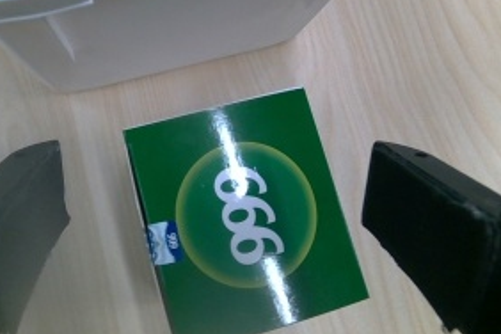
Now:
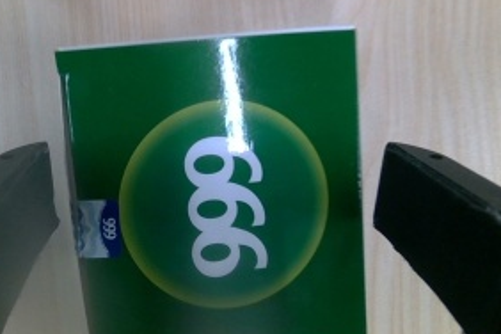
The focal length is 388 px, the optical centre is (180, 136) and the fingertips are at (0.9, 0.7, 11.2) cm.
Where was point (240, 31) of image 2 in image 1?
[231, 101]
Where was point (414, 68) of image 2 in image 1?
[366, 112]
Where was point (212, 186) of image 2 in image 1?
[235, 200]
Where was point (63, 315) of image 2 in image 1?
out of view
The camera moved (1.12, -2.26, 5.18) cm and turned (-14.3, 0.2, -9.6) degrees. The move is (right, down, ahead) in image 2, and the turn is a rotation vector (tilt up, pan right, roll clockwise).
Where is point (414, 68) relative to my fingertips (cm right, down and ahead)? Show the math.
In image 1: (366, 112)
Lens distortion: small
Corrected for the turn = (366, 112) rotated by (14.3, -0.2, 9.6) degrees = (381, 45)
Parallax in x = 381 - 414 = -33 px
Pixels from centre = 381 - 180 = 201 px
Depth = (focal length · move right - pixels from centre · move ahead) / parallax = (388 · 1.12 - 201 · 5.18) / (-33) = (434.56 - 1041.18) / (-33) = -606.62 / (-33) = 18.4 cm
Right of the camera ≈ 11.3 cm
Down from the camera ≈ -3.2 cm
From the fingertips = (right, down, depth) - fingertips = (11.3, -3.2, 18.4) - (0.9, 0.7, 11.2) = (10.4, -3.9, 7.2) cm
Between the fingers? no
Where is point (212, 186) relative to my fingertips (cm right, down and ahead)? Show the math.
In image 1: (235, 200)
Lens distortion: small
Corrected for the turn = (235, 200) rotated by (14.3, -0.2, 9.6) degrees = (230, 111)
Parallax in y = 111 - 186 = -75 px
Pixels from centre = 111 - 136 = -25 px
Depth = (focal length · move down - pixels from centre · move ahead) / parallax = (388 · (-2.26) - (-25) · 5.18) / (-75) = (-876.88 - (-129.5)) / (-75) = -747.38 / (-75) = 10.0 cm
Right of the camera = (x - centre x) · depth / focal length = (212 - 180) · 10.0 / 388 = 0.8 cm
Down from the camera = (y - centre y) · depth / focal length = (186 - 136) · 10.0 / 388 = 1.3 cm
From the fingertips = (right, down, depth) - fingertips = (0.8, 1.3, 10.0) - (0.9, 0.7, 11.2) = (-0.1, 0.6, -1.2) cm
Between the fingers? yes
